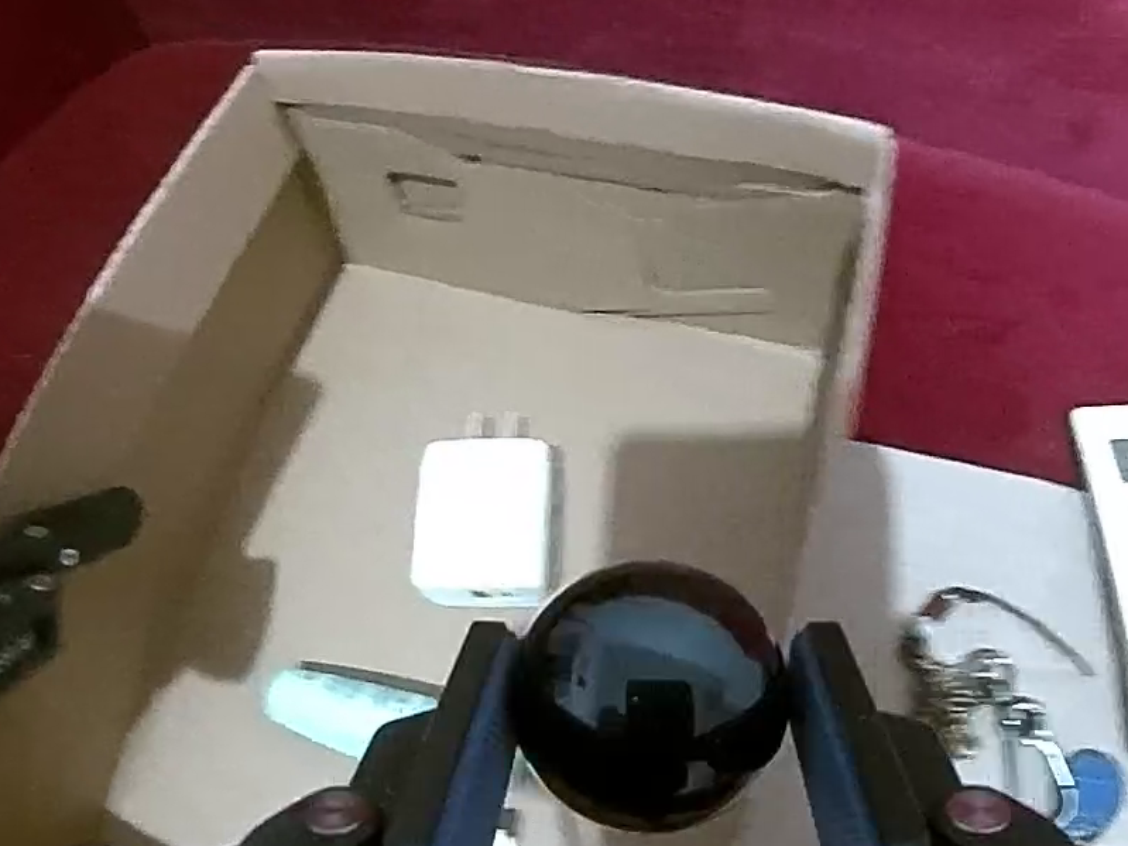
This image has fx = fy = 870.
Input: The cardboard box at (387, 249) is where the black ball has to end up. Which way does it move, left or right?
Output: left
Input: To reach the black ball, which is stationary, would the cardboard box at (387, 249) move closer to the camera or farther from the camera?
Output: closer
Input: With respect to the camera, is the black ball moved farther or closer when it's brought to the white charger?
Output: farther
Input: Is the black ball less wide than 2 cm? Answer yes or no.
Output: no
Input: with the cardboard box at (387, 249) as reference, is the black ball up or down in the image
Output: down
